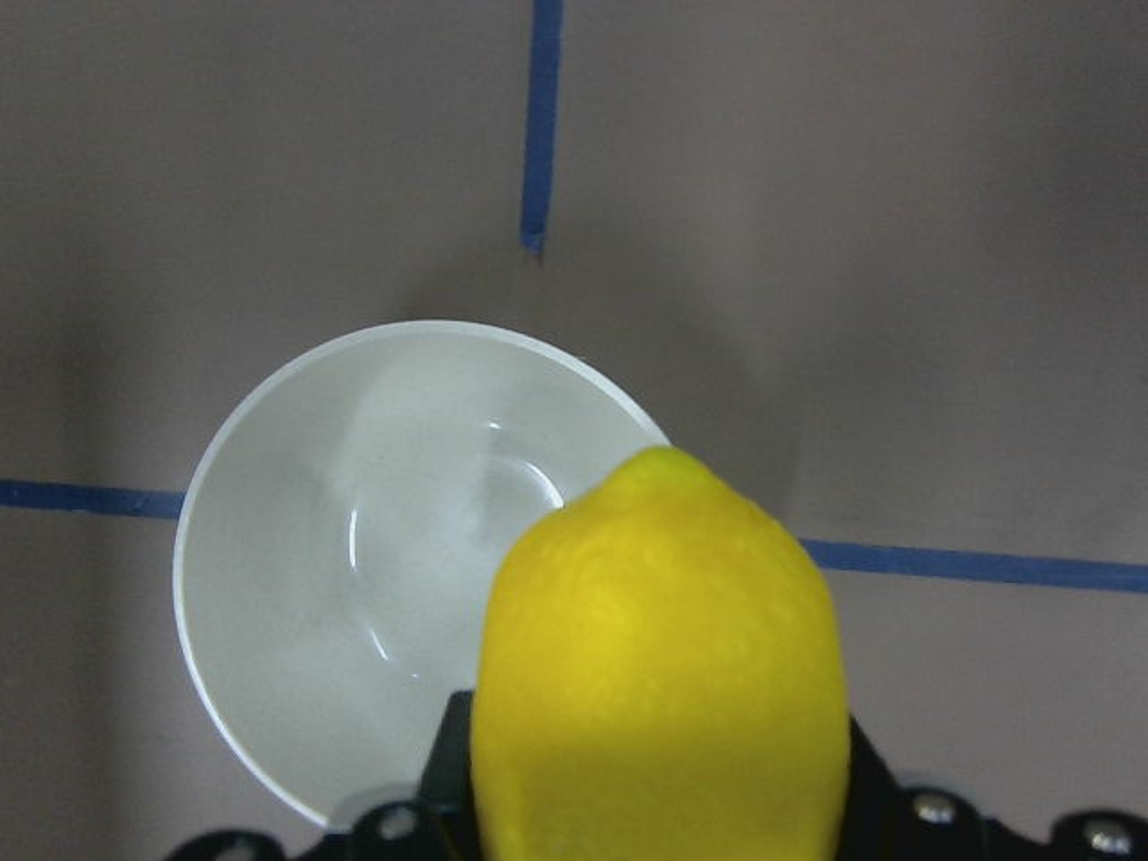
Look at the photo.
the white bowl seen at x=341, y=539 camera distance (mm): 291
